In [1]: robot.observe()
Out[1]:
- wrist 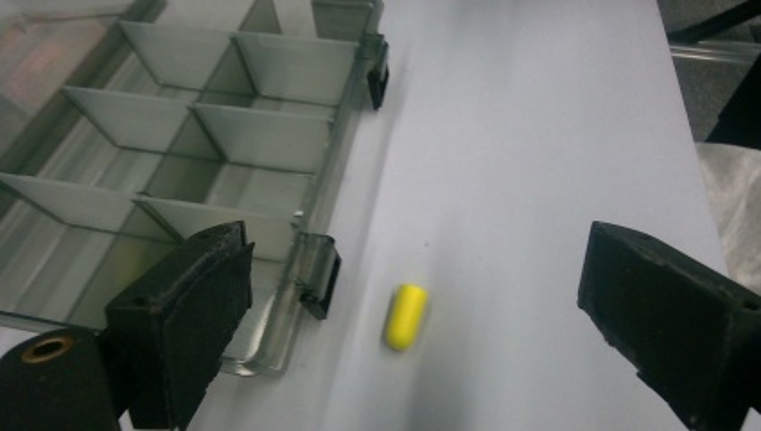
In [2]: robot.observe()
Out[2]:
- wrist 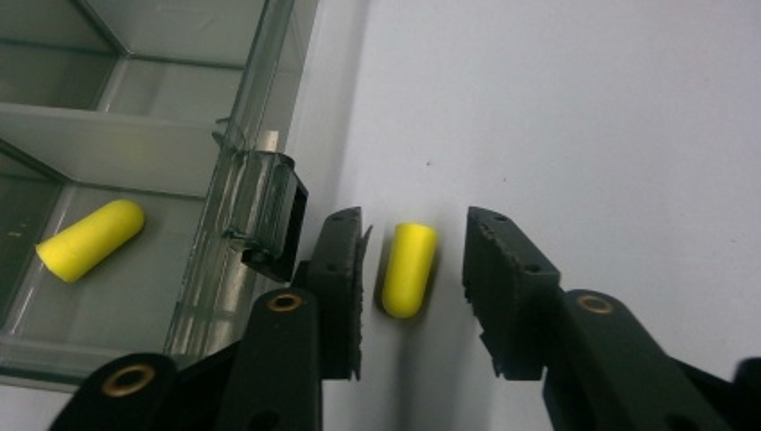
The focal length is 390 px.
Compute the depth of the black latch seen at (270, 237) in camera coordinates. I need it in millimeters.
87 mm
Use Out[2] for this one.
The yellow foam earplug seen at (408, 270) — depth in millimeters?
104 mm
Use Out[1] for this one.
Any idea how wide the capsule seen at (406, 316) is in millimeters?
14 mm
